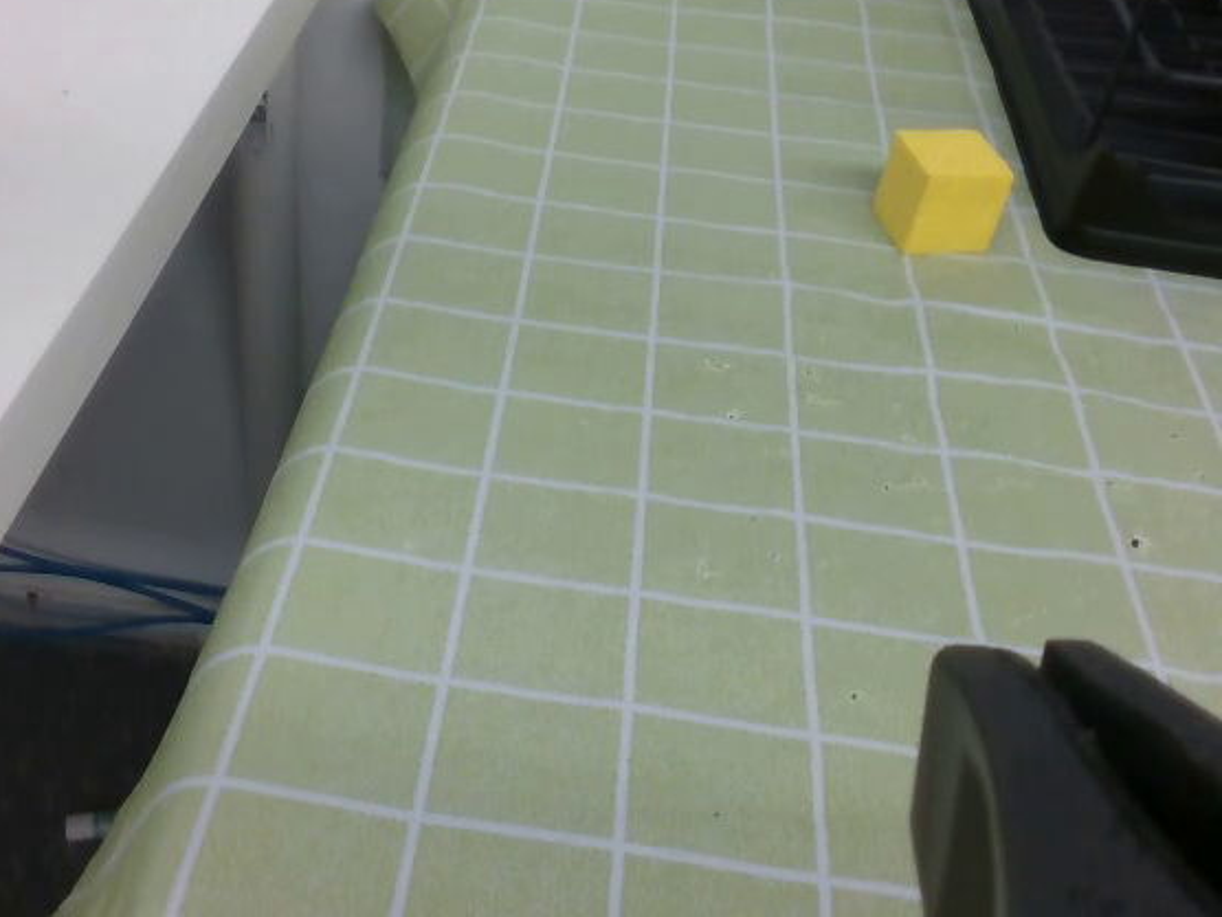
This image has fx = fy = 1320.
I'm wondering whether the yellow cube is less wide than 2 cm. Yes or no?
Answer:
no
